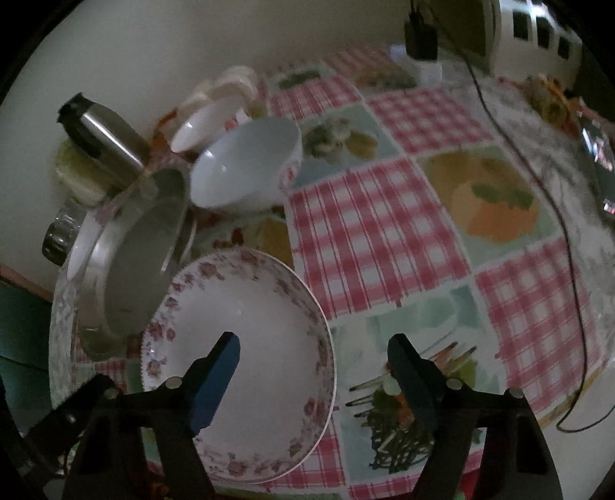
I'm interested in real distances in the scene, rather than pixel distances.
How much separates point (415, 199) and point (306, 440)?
0.20 m

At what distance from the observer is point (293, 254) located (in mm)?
194

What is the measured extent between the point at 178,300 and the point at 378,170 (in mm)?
220

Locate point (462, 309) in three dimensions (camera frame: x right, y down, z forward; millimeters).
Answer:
(105, 27, 139)

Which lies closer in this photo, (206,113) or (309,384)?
(309,384)

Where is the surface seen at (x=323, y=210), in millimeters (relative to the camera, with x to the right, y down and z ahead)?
(10, -52, 200)

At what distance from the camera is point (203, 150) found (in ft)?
0.71

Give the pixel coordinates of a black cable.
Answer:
(539, 184)

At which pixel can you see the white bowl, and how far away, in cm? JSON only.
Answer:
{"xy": [246, 165], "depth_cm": 21.4}

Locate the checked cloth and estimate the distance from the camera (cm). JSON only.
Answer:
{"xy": [384, 231], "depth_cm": 17.7}

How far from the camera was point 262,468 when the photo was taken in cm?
11.7

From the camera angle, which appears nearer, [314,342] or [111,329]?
[314,342]

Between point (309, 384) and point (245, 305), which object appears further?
point (245, 305)

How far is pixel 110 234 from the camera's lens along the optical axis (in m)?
0.23

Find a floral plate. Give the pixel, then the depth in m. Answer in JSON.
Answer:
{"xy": [246, 346], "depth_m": 0.173}

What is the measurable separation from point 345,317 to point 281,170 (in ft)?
0.37

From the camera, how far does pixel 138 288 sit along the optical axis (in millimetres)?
206

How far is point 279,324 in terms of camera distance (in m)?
0.17

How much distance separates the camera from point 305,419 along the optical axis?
0.439ft

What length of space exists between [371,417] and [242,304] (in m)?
0.13

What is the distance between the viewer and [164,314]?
7.39 inches
